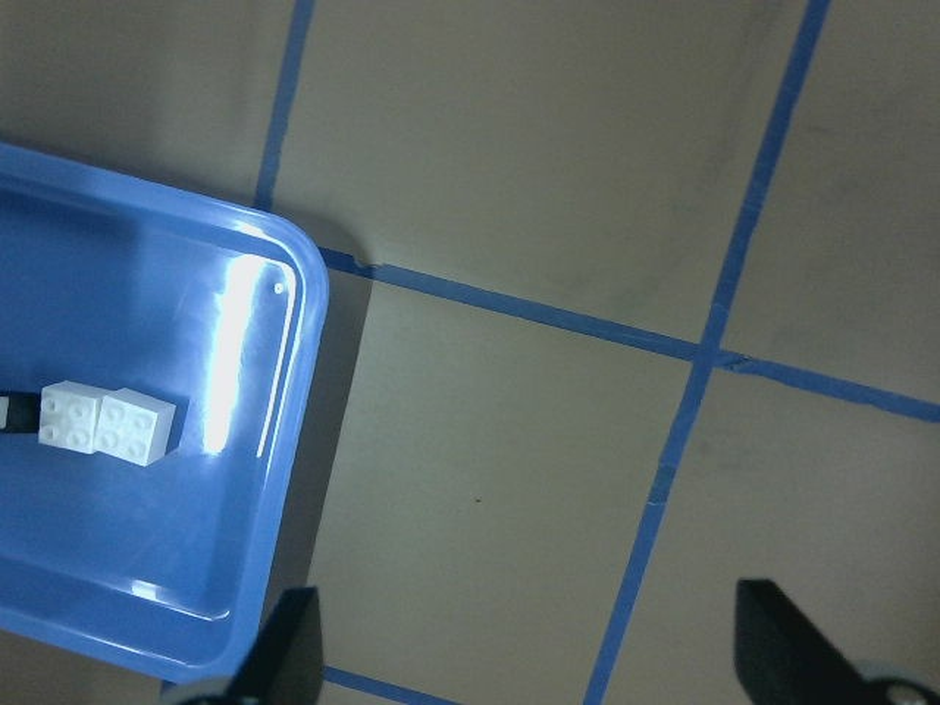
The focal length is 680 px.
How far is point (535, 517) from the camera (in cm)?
37.5
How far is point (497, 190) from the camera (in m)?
0.347
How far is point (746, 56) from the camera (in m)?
0.325
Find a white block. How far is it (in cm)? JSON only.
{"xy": [135, 422], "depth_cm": 36.5}
